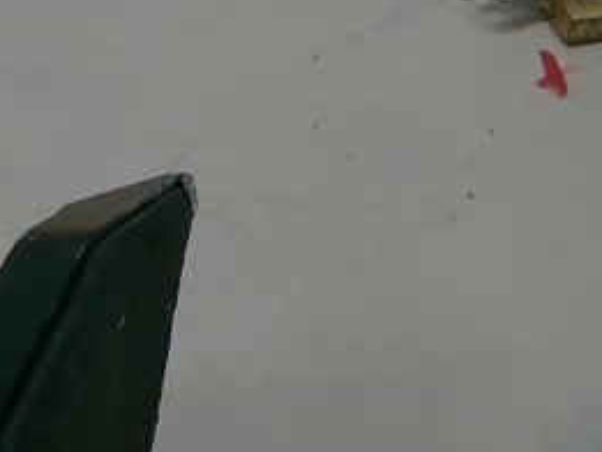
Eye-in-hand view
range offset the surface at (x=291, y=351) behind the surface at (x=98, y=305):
0.077 m
